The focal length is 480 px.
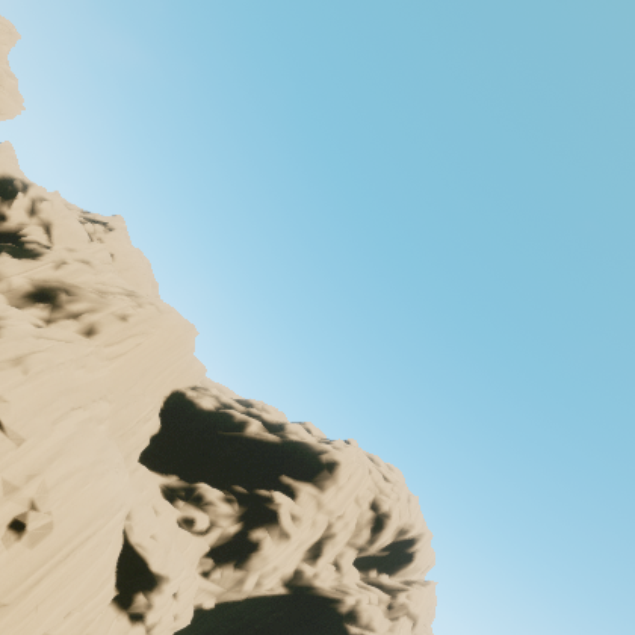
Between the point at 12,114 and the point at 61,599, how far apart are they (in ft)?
146

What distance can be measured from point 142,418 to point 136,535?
8.96m

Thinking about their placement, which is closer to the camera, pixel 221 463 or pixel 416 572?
pixel 221 463

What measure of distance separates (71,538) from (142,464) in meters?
12.6

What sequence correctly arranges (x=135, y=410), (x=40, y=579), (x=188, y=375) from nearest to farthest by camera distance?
(x=40, y=579) → (x=135, y=410) → (x=188, y=375)

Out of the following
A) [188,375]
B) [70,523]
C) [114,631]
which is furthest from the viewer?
[188,375]

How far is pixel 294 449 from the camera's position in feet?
125

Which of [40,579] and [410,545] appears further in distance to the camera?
[410,545]

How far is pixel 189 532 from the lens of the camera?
104 feet

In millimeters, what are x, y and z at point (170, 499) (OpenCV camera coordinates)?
(-9749, 12344, 32357)

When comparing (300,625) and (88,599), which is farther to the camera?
(300,625)

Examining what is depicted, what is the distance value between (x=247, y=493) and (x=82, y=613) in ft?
41.8

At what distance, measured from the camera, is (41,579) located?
65.6ft

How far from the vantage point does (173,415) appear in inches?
1592

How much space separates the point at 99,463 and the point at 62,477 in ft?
8.63

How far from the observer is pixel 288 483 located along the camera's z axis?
36.3m

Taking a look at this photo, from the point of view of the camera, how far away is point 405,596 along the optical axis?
1545 inches

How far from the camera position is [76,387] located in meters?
26.0

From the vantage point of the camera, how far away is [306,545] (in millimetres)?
36567

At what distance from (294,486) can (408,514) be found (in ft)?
42.7

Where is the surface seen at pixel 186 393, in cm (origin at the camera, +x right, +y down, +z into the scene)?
(-1074, 665, 4144)

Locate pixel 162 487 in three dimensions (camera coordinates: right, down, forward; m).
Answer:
(-10.34, 11.66, 32.83)

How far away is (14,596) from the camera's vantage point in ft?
62.6
